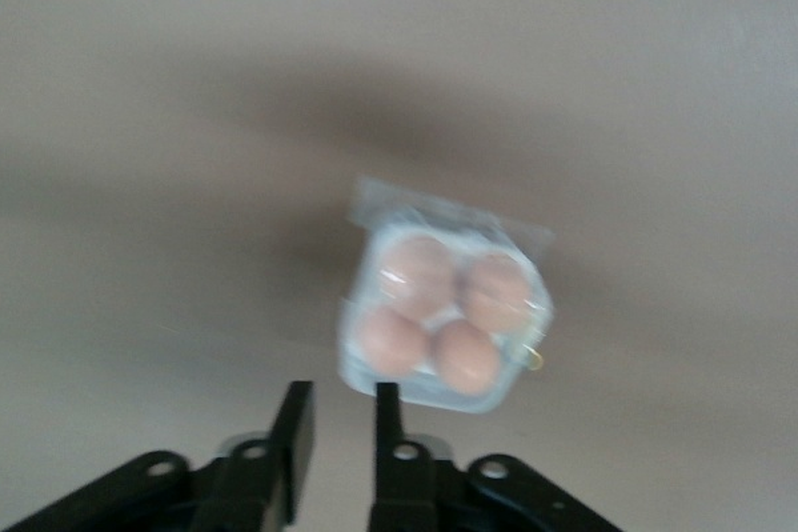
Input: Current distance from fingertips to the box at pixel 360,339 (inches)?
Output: 5.6 inches
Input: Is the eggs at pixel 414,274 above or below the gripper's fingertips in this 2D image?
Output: above
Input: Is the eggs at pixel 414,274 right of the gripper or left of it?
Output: right
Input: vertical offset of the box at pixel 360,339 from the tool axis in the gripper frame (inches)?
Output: 0.9 inches down
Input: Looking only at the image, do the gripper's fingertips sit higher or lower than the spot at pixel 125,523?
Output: higher
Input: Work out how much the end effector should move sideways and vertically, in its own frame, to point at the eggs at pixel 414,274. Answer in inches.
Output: 1.2 inches right, 0.8 inches up
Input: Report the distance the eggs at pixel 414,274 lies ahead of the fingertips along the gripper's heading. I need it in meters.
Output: 0.118 meters
